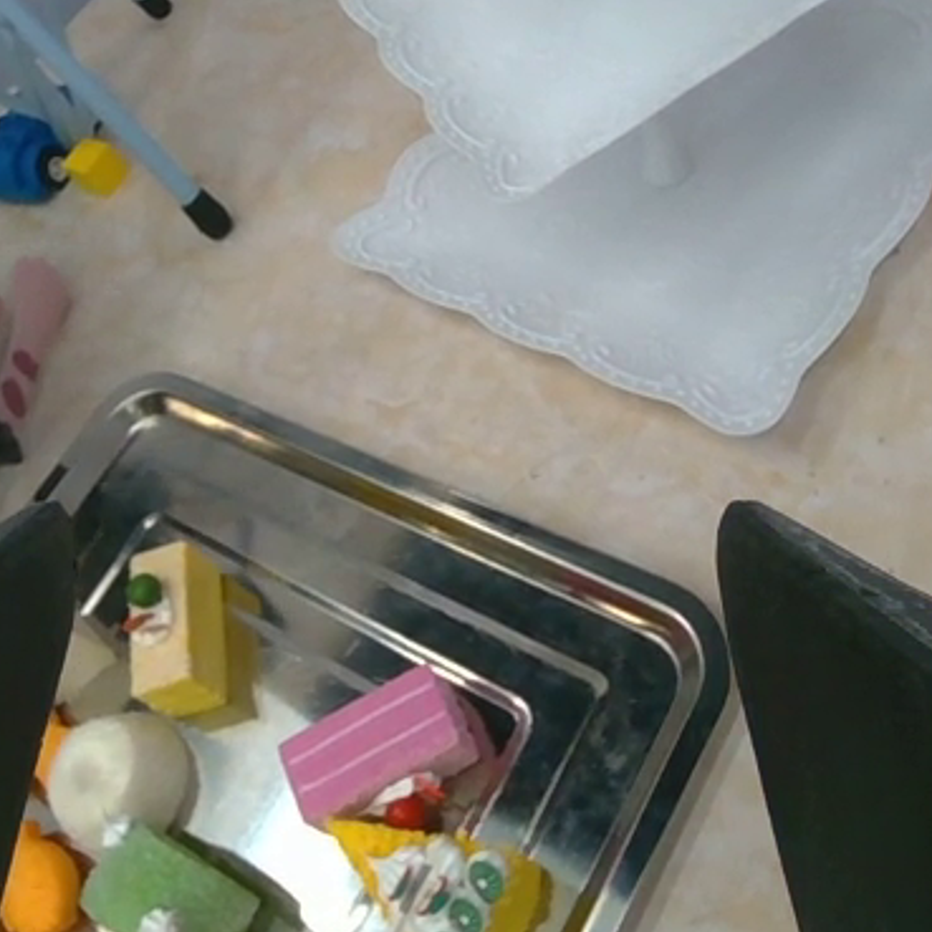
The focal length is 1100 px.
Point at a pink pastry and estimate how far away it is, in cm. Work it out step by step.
Location: (405, 731)
Endpoints: (295, 797), (465, 704)
Span in pixels = sqrt((465 - 295)^2 + (797 - 704)^2) = 194 px
Physical span: about 7.0 cm
Depth = focal length * physical span / span in pixels = 1100 * 7.0 / 194 = 39.7 cm
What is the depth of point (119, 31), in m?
0.795
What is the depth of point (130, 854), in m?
0.385
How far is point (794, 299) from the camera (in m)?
0.452
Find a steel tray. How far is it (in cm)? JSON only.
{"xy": [397, 574], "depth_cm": 46.1}
